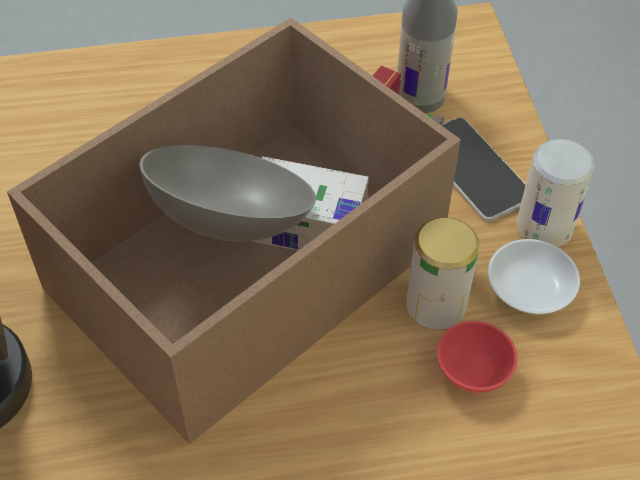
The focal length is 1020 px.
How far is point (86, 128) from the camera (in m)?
1.294
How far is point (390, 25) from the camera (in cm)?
141.5
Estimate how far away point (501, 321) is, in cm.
112.1
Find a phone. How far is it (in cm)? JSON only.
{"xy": [484, 175], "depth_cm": 123.9}
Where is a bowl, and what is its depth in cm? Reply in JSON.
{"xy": [477, 356], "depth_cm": 109.0}
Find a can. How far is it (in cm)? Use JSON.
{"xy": [555, 191], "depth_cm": 109.8}
